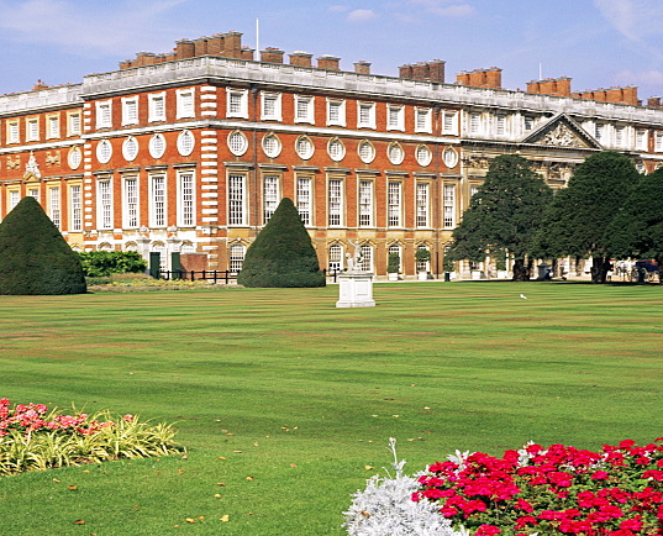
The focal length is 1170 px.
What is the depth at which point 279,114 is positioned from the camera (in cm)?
7286

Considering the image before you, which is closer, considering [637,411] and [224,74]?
[637,411]

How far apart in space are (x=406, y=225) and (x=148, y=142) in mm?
18600

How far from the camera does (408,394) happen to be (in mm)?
14361

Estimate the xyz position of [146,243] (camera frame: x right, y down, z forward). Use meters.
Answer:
(-11.38, -1.48, 71.74)

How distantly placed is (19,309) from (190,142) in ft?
115

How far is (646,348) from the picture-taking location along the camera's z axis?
20786 mm

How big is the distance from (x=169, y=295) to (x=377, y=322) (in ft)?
72.8

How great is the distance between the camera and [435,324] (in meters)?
27.4

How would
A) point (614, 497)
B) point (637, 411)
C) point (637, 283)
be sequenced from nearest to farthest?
1. point (614, 497)
2. point (637, 411)
3. point (637, 283)

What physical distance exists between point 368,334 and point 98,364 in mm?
7474

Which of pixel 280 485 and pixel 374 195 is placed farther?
pixel 374 195

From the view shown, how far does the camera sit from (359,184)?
254 ft

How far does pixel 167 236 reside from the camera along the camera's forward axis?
232 feet

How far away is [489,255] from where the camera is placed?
77.1 meters

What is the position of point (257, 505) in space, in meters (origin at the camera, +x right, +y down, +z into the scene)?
(-0.54, 1.72, 8.42)

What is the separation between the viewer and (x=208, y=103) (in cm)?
6889

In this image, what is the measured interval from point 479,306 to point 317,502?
1123 inches

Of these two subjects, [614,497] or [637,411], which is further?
[637,411]

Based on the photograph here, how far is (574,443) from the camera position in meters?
10.8

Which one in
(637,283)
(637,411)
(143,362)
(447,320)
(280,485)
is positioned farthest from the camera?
(637,283)

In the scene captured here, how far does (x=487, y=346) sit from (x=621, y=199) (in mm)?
50054

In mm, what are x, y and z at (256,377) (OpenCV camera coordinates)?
(-1043, 1512, 16139)
